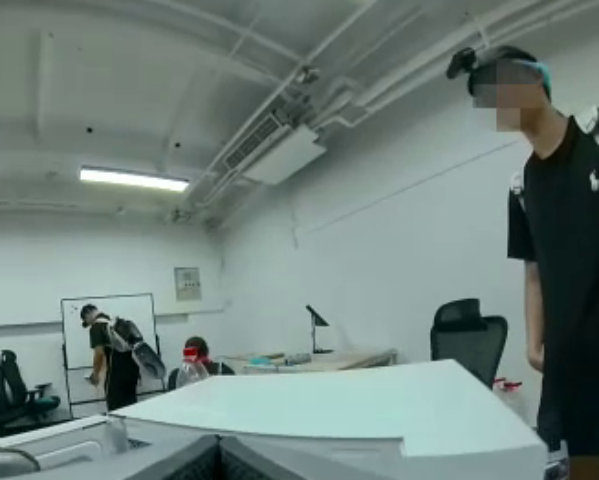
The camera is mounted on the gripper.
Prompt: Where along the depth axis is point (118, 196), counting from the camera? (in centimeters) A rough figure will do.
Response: 349 cm.

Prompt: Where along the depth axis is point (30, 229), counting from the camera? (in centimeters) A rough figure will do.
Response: 272 cm.

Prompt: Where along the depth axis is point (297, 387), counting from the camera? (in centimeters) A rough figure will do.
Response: 36 cm.

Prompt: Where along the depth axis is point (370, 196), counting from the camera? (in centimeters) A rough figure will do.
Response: 291 cm.

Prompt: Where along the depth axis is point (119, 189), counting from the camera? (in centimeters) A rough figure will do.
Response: 350 cm.

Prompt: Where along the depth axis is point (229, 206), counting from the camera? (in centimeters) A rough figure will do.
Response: 459 cm.

